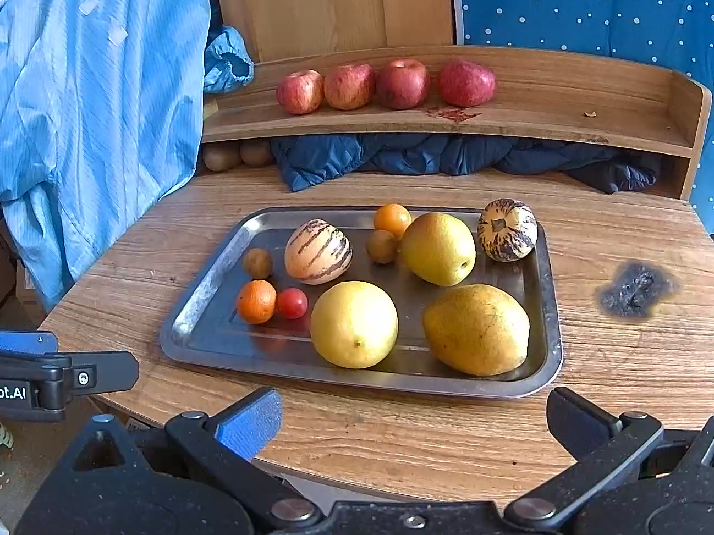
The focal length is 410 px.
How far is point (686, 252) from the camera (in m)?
0.333
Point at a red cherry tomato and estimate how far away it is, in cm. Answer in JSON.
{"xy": [292, 303], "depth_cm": 30.0}
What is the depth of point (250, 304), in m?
0.292
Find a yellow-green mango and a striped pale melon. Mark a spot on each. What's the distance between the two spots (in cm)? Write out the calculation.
Yellow-green mango: pixel (476, 330), depth ≈ 23.2 cm
Striped pale melon: pixel (317, 251), depth ≈ 30.7 cm
Offset across the image ≈ 12.1 cm
Depth offset = 30.7 − 23.2 = 7.5 cm
Straight-line distance = √(offset across the image² + depth offset²) = √(12.1² + 7.5²) = 14.2 cm
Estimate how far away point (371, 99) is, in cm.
47.8
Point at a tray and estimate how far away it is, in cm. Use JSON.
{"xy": [201, 320], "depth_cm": 31.5}
